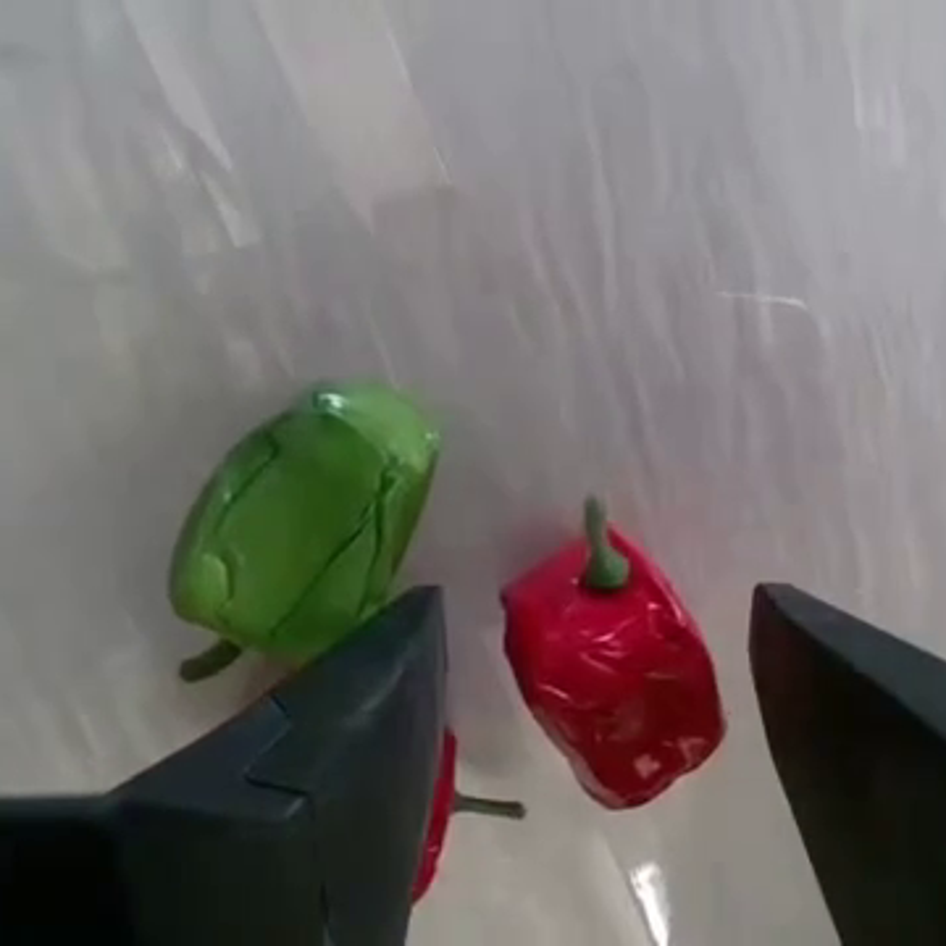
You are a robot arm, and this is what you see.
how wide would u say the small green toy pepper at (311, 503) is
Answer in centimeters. 2.5 centimeters
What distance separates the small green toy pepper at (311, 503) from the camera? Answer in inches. About 4.0 inches from the camera.
